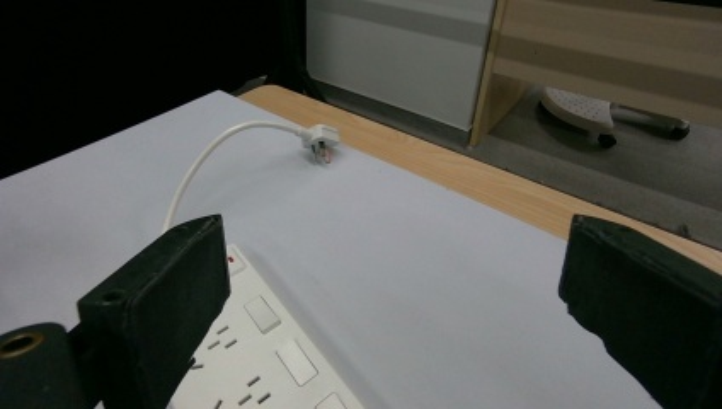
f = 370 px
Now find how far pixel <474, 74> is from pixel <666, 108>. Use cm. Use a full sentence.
The real-world distance between pixel <666, 108> and pixel <474, 74> is approximately 60.4 centimeters.
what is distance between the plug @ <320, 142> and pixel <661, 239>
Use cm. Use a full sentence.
As the crow flies, the plug @ <320, 142> to pixel <661, 239> is 36.1 centimeters.
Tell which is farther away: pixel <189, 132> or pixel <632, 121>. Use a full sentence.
Of pixel <189, 132> and pixel <632, 121>, the more distant from the viewpoint is pixel <632, 121>.
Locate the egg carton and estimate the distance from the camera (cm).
This image doesn't seem to have an egg carton in it.
